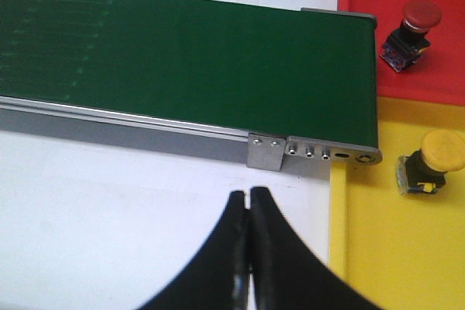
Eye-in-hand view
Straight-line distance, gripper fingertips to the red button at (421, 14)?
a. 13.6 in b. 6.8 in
a.
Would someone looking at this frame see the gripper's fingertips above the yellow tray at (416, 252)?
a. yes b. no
a.
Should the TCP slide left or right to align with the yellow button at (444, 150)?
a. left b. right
b.
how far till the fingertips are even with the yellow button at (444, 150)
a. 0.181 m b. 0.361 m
a.
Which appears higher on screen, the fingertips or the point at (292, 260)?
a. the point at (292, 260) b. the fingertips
b.
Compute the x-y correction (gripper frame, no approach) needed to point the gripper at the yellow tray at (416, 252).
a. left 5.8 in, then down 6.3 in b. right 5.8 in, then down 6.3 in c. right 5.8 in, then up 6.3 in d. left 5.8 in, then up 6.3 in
b.
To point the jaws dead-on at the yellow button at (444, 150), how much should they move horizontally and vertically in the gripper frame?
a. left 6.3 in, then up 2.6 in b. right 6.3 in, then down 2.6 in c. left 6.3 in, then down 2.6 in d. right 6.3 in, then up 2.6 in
b.
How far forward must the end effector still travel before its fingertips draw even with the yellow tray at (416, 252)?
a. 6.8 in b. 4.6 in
a.
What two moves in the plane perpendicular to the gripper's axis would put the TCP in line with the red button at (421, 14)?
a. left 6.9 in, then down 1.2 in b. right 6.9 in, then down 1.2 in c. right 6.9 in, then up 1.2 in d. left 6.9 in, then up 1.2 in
c.
